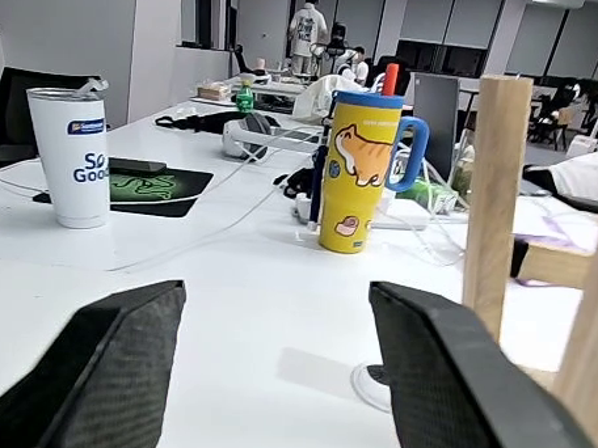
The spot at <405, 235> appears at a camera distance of 66.3 centimeters.
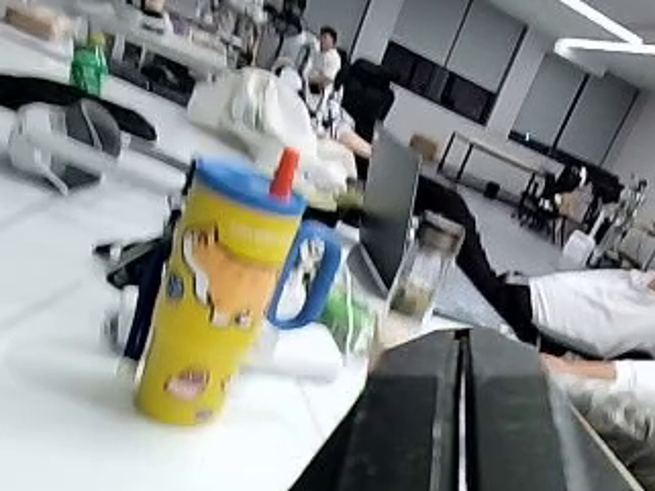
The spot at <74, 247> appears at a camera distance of 79.0 centimeters.
